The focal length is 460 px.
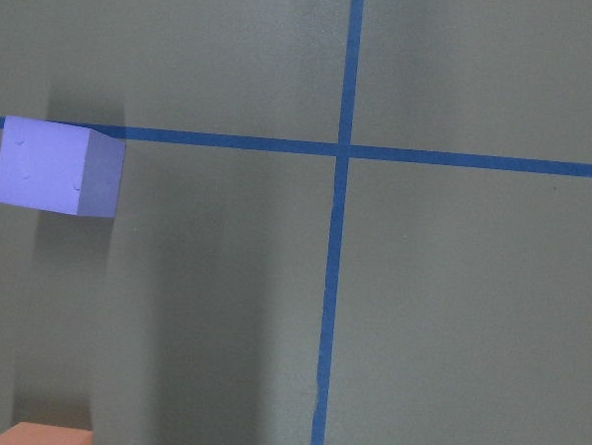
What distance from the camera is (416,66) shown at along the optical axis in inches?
14.13

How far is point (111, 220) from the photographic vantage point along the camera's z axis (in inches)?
14.39

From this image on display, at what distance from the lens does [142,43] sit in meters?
0.368

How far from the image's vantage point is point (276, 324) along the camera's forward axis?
0.359 metres

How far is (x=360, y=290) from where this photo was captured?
0.357 metres

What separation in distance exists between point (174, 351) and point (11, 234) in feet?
0.537

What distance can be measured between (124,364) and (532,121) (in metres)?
0.371

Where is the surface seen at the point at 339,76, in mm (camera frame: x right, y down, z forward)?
(34, -115, 361)

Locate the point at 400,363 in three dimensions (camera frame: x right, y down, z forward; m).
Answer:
(0.080, 0.109, 0.355)

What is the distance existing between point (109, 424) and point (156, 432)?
3.8 centimetres

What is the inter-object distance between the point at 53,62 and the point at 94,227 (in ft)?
0.458

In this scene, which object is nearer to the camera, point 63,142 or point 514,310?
point 63,142

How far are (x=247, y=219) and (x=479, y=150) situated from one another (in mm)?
188

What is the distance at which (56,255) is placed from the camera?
0.367m

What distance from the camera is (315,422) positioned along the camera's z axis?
35.7 centimetres

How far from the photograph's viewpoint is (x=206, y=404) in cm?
36.0

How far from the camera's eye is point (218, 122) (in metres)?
0.364

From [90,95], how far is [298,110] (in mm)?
170

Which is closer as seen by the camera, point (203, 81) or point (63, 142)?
point (63, 142)

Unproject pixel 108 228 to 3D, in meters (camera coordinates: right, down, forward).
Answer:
(-0.150, 0.005, 0.366)
